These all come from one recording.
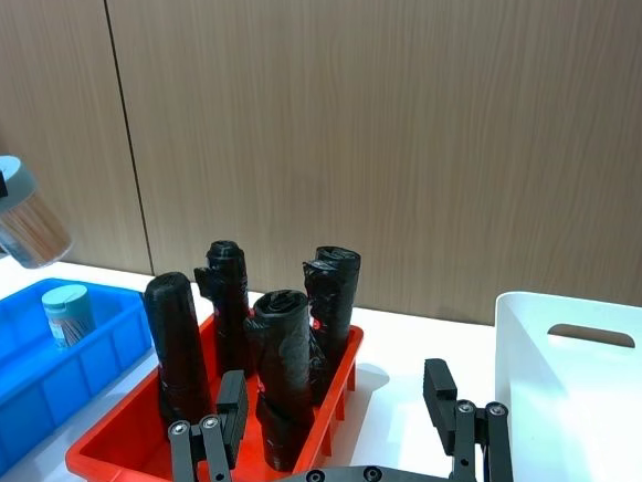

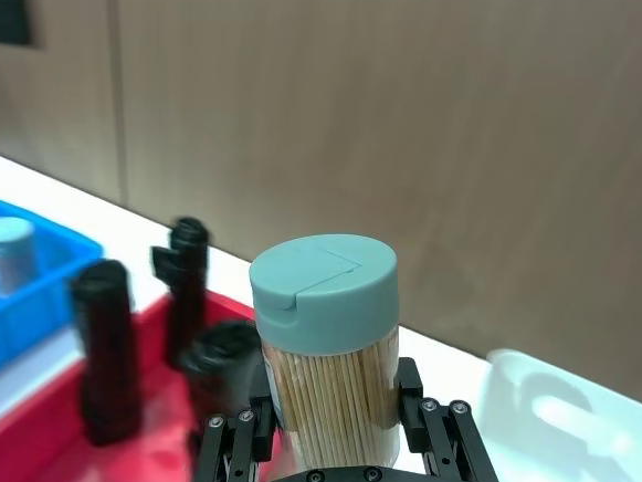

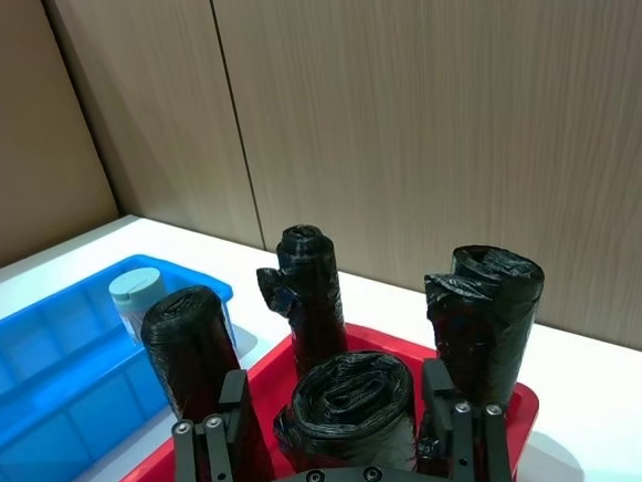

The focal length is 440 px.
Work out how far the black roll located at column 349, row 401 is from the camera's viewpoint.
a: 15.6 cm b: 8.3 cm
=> a
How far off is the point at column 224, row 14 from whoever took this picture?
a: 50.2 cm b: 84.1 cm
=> a
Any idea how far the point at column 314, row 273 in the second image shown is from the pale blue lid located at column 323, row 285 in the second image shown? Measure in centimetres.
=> 0.9 cm.
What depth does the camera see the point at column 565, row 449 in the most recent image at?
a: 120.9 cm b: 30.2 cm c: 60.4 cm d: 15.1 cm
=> b
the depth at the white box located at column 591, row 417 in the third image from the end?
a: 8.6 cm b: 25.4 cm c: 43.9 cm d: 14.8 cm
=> c
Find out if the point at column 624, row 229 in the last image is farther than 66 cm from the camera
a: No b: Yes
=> a
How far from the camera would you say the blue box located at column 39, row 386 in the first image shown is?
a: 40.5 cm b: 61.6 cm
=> a
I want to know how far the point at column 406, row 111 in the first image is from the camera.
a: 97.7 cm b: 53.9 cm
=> b
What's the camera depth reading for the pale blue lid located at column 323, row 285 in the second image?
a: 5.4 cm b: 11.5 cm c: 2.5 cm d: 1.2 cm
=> b
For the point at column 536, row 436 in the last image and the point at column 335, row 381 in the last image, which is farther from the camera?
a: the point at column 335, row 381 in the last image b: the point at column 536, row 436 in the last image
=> b
